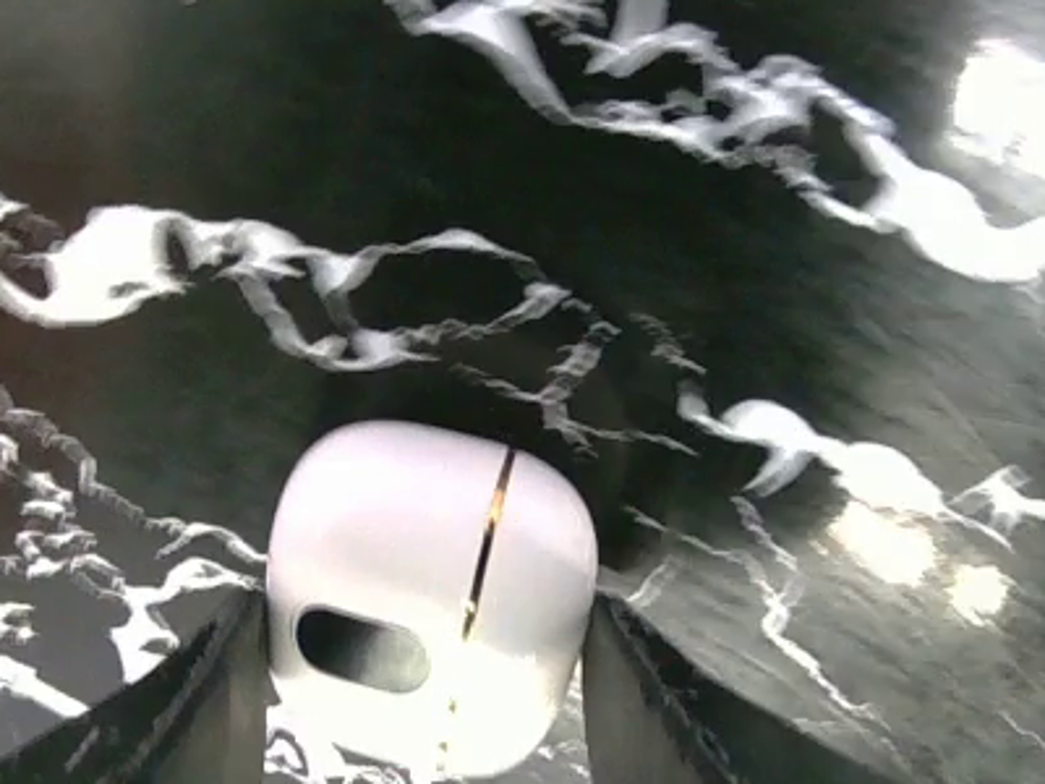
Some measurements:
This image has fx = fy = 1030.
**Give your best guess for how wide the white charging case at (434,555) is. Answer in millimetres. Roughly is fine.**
43

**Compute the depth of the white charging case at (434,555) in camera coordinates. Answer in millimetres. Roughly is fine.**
131

